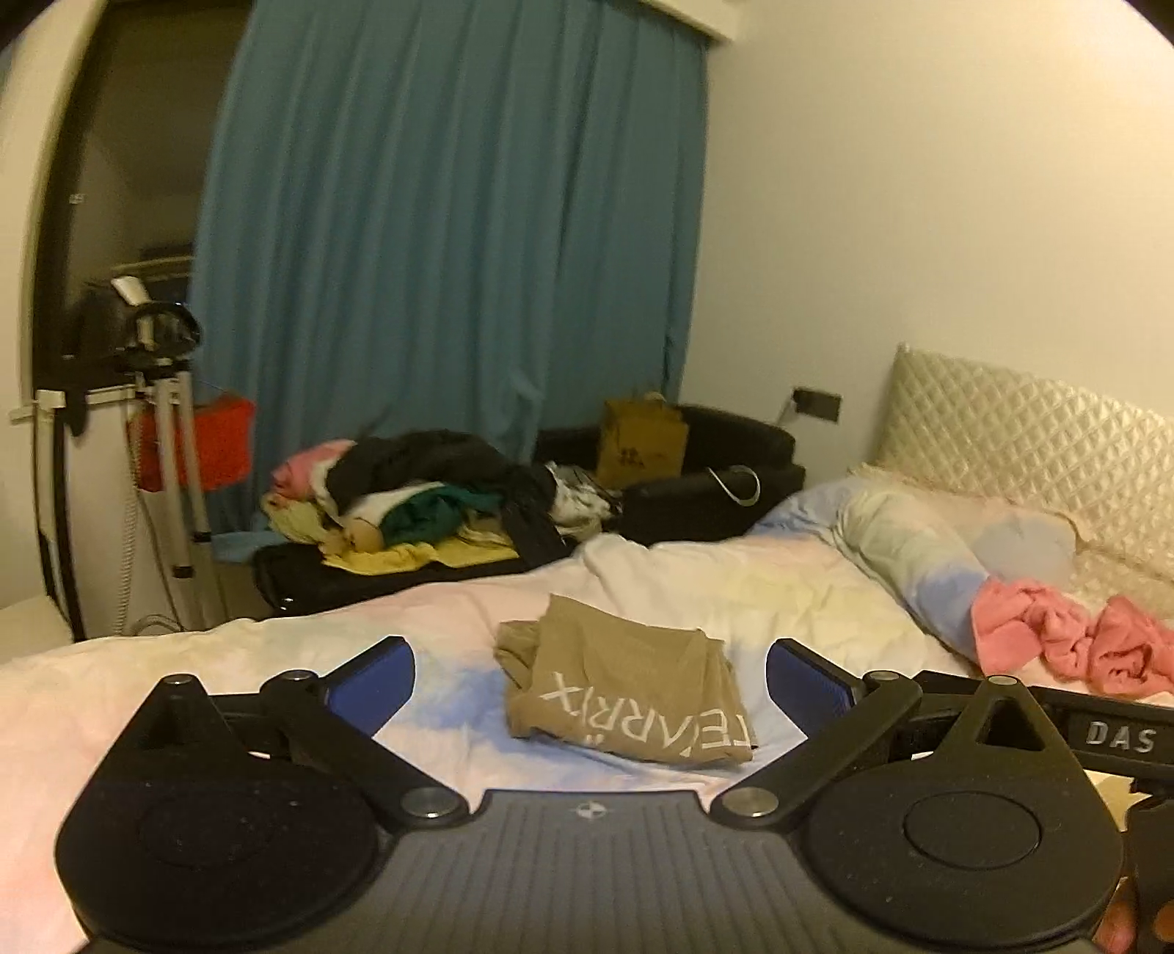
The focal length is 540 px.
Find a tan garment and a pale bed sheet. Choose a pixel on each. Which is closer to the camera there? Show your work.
Tan garment: pixel (596, 680), depth ~ 62.7 cm
Pale bed sheet: pixel (756, 591), depth ~ 93.3 cm
Depths: 62.7 < 93.3
Answer: tan garment
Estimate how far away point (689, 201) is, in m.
1.83
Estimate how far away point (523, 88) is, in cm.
137.8
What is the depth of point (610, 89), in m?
1.52
